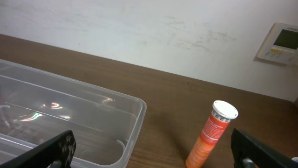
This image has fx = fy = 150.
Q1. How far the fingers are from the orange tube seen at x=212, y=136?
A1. 166 millimeters

